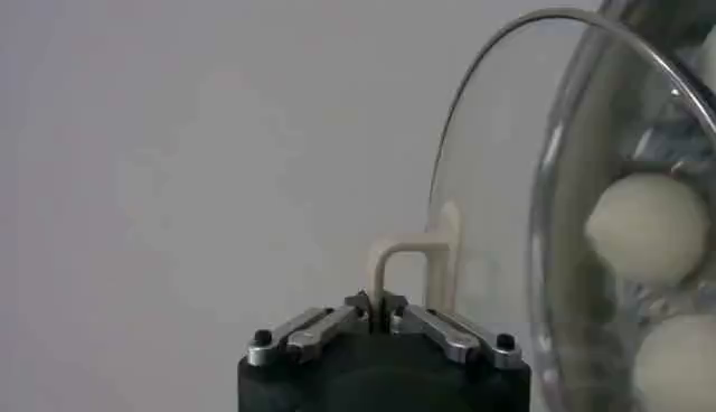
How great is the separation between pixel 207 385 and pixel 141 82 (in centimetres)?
49.6

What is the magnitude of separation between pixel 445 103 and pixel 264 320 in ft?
1.42

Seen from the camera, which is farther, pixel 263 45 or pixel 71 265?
pixel 71 265

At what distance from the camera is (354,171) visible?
0.53 m

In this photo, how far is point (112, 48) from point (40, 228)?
298mm

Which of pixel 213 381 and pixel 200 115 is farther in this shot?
pixel 213 381

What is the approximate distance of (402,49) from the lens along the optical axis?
48.7cm

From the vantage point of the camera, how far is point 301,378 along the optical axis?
0.361ft

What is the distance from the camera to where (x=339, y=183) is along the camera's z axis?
0.54m

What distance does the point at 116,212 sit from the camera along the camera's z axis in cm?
55.7

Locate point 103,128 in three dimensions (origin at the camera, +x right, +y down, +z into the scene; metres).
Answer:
(-0.363, -0.113, 0.527)

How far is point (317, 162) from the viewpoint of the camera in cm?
53.1

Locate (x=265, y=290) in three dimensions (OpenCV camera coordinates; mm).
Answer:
(-143, 133, 586)

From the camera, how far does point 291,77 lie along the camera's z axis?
0.50m

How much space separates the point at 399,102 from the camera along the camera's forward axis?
1.653ft

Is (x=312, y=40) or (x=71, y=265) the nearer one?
(x=312, y=40)

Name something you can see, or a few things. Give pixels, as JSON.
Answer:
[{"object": "clear glass lid", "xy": [492, 168]}]

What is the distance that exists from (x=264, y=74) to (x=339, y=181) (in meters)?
0.18
